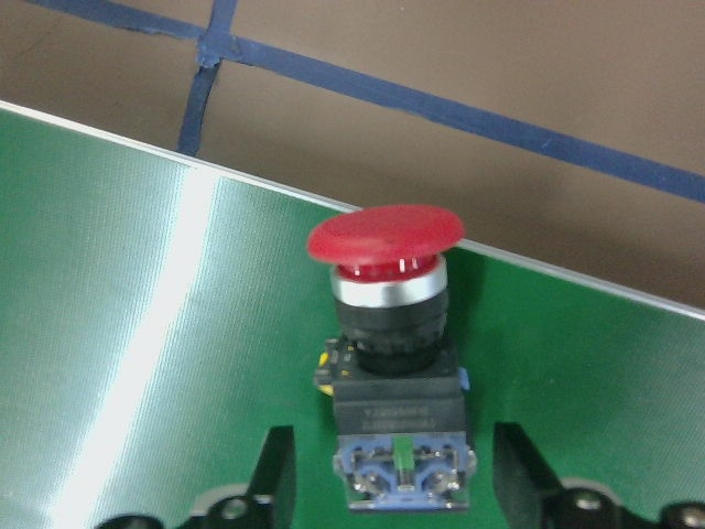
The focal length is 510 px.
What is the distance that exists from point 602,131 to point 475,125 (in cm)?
5.0

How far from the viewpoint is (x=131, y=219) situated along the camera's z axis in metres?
0.16

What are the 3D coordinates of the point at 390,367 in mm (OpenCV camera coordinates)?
(9, 27, 136)

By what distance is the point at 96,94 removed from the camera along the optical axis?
0.734ft

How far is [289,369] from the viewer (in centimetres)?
16.2

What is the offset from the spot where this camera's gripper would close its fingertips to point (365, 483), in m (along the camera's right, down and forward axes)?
(-0.009, 0.004, -0.016)

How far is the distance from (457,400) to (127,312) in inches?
4.17

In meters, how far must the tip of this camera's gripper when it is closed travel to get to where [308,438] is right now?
0.03

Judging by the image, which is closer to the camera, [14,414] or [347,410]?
[347,410]

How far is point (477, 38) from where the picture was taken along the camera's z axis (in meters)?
0.20

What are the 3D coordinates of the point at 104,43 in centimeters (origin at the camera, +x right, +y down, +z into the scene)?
(-10.8, -9.5, 22.0)

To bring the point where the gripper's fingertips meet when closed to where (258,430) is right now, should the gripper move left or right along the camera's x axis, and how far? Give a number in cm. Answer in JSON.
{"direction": "left", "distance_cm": 4.3}

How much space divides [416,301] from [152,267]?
85 millimetres

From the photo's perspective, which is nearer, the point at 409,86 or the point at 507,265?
the point at 507,265

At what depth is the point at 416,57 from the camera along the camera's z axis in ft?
0.68

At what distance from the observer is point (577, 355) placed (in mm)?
151

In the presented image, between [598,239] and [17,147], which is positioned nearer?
[17,147]

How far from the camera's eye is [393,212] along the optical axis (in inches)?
5.55

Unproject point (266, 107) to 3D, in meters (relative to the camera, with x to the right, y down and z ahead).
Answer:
(-0.038, -0.067, 0.218)

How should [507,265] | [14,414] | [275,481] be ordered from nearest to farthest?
[275,481], [507,265], [14,414]

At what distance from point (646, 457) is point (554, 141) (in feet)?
0.40

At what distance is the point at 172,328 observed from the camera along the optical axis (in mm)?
163

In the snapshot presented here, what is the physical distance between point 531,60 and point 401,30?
53 millimetres

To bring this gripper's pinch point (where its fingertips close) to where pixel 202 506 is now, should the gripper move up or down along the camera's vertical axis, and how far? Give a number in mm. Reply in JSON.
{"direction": "down", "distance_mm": 23}

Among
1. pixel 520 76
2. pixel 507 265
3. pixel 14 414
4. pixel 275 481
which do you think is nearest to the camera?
pixel 275 481

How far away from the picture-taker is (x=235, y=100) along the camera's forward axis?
0.717ft

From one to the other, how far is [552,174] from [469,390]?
0.340 feet
